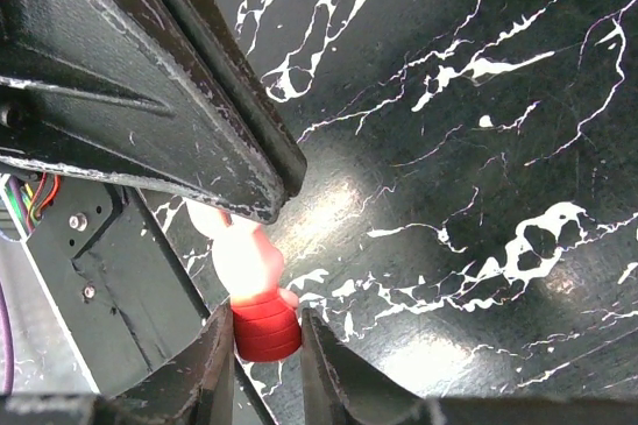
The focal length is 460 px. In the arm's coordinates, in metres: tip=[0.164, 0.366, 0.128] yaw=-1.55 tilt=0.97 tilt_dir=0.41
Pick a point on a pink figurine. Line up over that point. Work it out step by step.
Pink figurine: at (248, 262)
Where the gripper would land: (269, 315)
Error right in the picture ≈ 0.003 m
Error up in the picture ≈ 0.017 m
Picture right, in the arm's axes = (cos(yaw), sin(yaw)) = (cos(-1.55), sin(-1.55)) = (0.021, -1.000)
Picture up, in the arm's axes = (-sin(yaw), cos(yaw)) = (1.000, 0.021)
Move = error right × picture right + error up × picture up = 0.003 × (0.021, -1.000) + 0.017 × (1.000, 0.021) = (0.017, -0.003) m
New position = tip + move = (0.164, 0.366) + (0.017, -0.003) = (0.181, 0.363) m
Distance to move = √(0.017² + (-0.003)²) = 0.017 m
Lined up before moving (within 0.02 m)? 0.017 < 0.02, so yes
